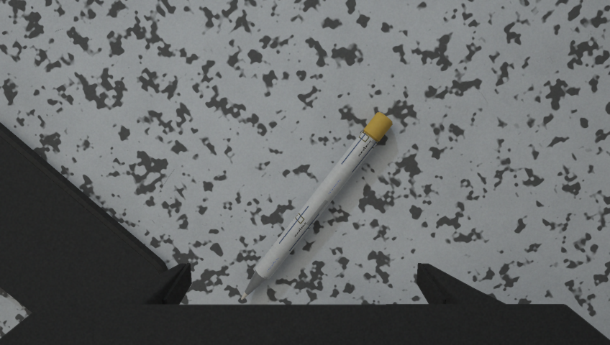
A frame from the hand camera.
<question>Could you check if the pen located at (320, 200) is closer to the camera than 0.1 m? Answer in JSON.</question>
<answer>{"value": false}</answer>
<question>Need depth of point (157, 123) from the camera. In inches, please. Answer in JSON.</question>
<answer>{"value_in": 8}</answer>
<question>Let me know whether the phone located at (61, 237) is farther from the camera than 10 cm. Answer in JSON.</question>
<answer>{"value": true}</answer>
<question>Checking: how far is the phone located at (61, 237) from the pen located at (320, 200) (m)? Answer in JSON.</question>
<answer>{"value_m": 0.15}</answer>
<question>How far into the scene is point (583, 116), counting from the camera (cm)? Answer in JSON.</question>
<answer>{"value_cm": 19}</answer>
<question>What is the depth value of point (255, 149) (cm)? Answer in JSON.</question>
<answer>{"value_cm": 19}</answer>
